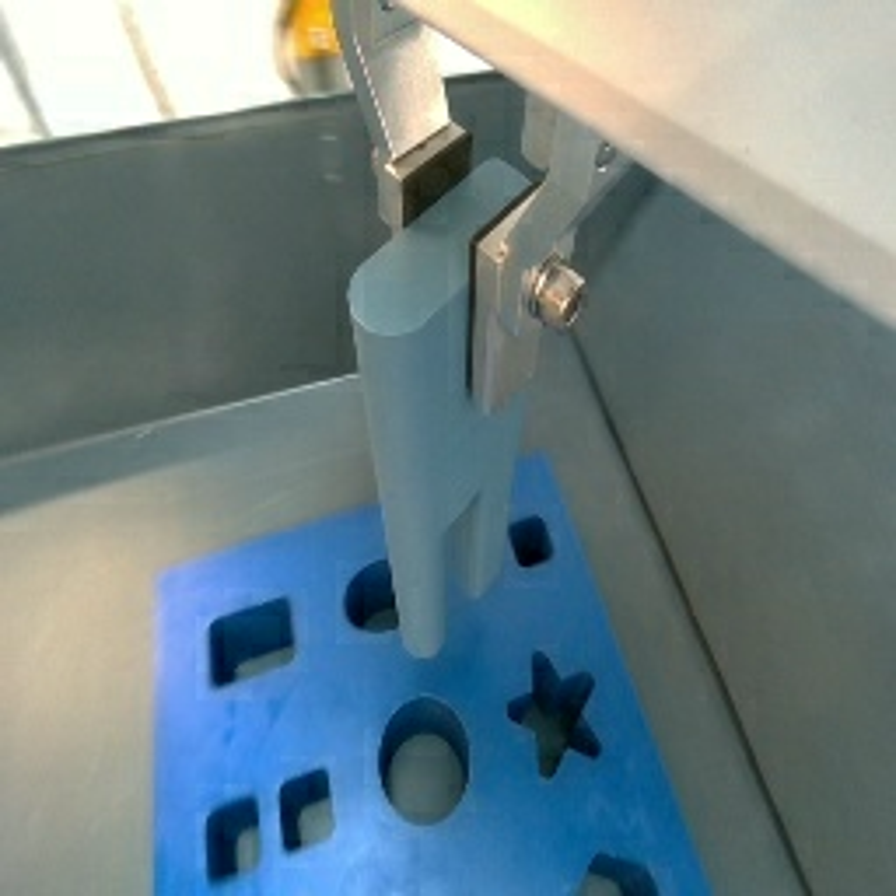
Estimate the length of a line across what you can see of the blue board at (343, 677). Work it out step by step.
Physical size ≈ 23.4 cm
Edges: (159, 677), (628, 677)
Apparent size = 628 - 159 = 469 px
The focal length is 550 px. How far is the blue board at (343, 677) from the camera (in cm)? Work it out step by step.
Distance from the camera = focal length * physical size / apparent size = 550 * 23.4 / 469 = 27.4 cm
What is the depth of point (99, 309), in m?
0.35
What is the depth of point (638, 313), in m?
0.40
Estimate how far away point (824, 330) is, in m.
0.31
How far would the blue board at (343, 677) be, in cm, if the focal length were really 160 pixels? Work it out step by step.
Distance from the camera = focal length * physical size / apparent size = 160 * 23.4 / 469 = 8.0 cm
